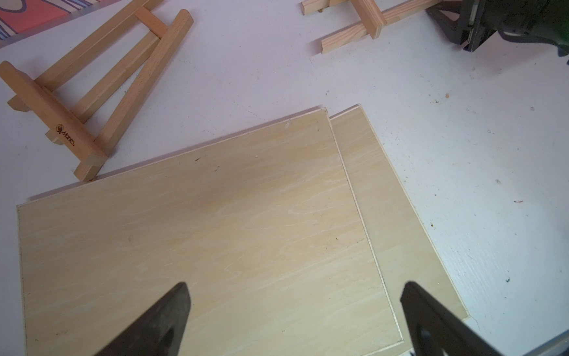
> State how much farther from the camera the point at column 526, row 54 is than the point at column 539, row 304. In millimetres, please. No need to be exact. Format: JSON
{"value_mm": 54}
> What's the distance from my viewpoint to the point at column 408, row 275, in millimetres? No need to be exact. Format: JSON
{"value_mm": 283}
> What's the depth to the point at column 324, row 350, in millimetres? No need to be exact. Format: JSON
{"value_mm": 277}
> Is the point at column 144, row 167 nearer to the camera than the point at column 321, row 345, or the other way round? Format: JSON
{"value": "point at column 321, row 345"}
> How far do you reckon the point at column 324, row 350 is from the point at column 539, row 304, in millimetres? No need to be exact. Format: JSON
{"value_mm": 284}
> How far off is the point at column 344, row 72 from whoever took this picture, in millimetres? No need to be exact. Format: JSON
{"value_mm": 341}
